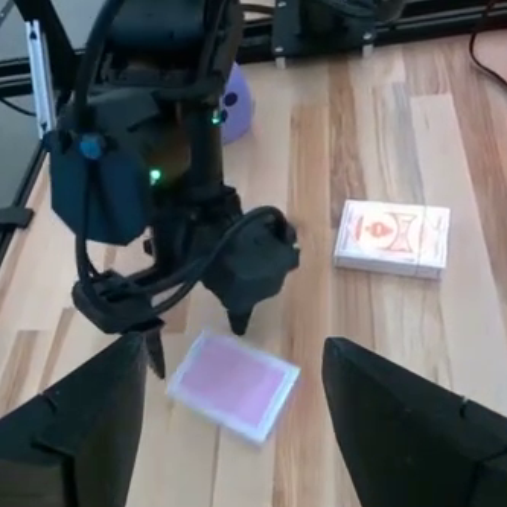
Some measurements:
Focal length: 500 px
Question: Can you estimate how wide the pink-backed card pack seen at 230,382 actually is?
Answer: Looks like 9.2 centimetres.

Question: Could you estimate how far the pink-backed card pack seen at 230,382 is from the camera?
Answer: I'd say 41.1 centimetres.

